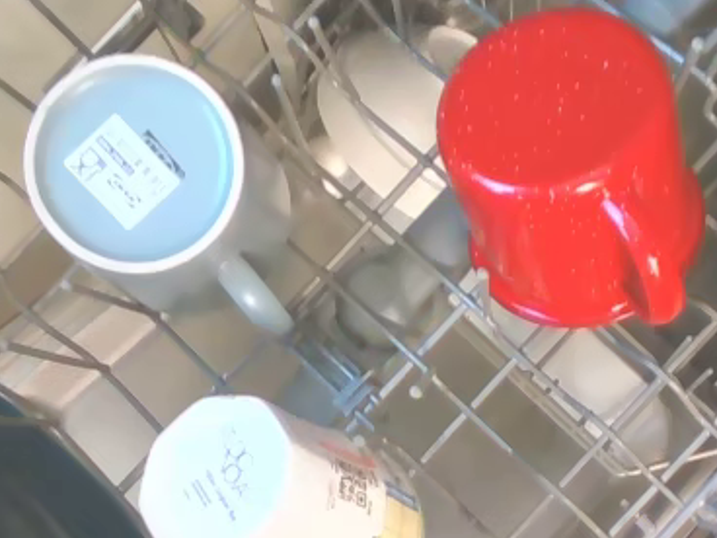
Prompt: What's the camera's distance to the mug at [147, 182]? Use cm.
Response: Approximately 40.3 centimetres

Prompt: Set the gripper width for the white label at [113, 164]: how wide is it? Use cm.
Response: Approximately 3.2 centimetres

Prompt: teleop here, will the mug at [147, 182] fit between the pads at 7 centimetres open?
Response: No

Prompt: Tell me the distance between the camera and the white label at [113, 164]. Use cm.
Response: Approximately 40.3 centimetres

